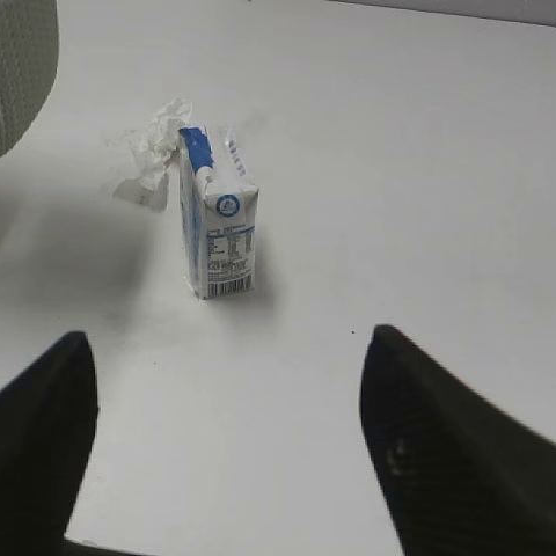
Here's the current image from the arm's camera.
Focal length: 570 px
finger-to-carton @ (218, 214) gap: 8.1 inches.
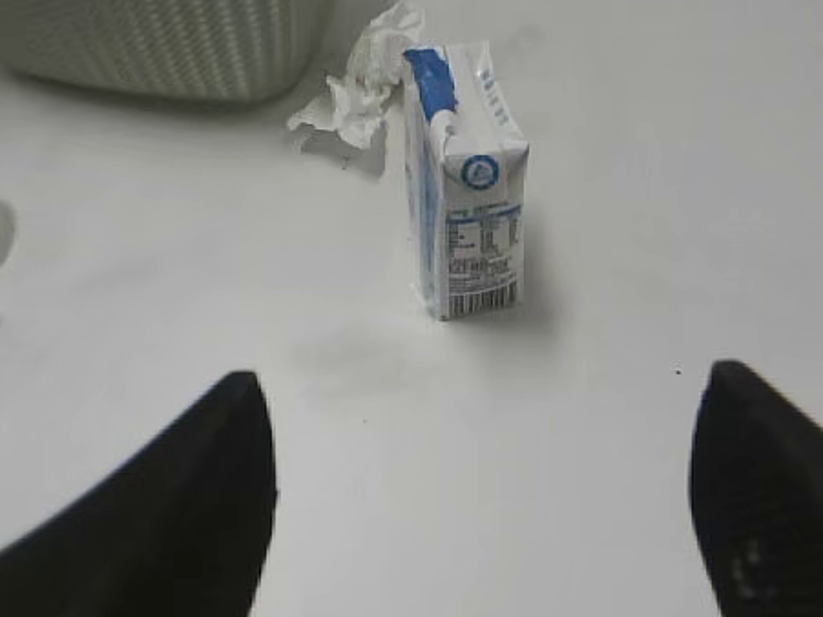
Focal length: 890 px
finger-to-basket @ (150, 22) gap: 14.6 inches.
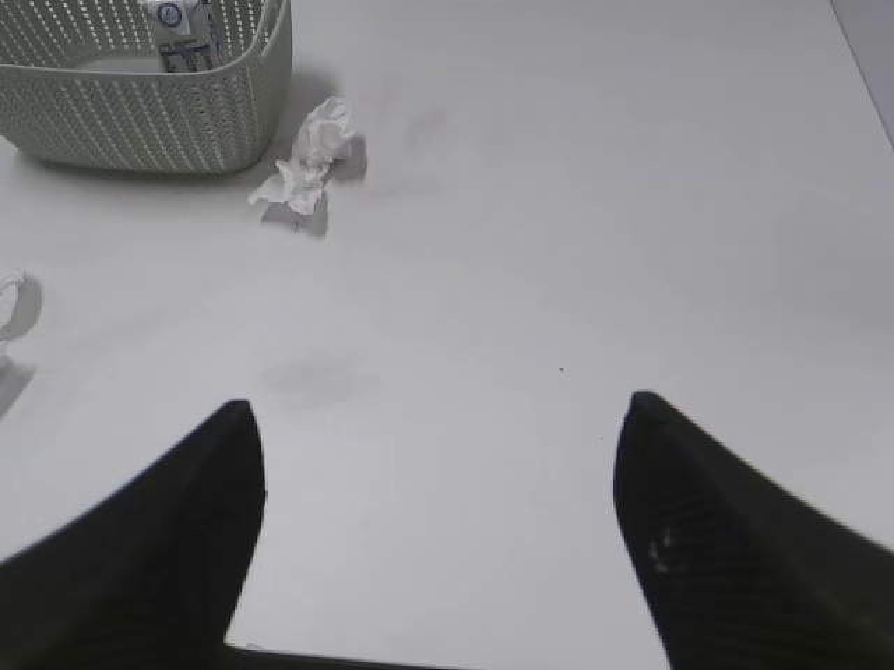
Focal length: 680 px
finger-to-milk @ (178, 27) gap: 16.1 inches.
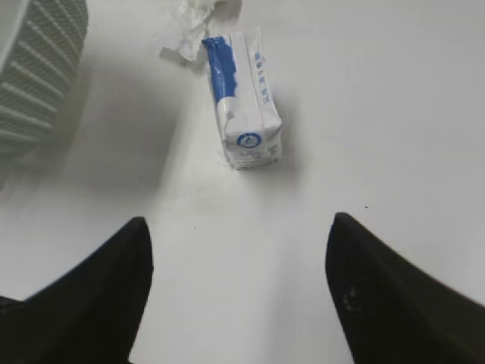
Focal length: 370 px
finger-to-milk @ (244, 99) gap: 4.2 inches.
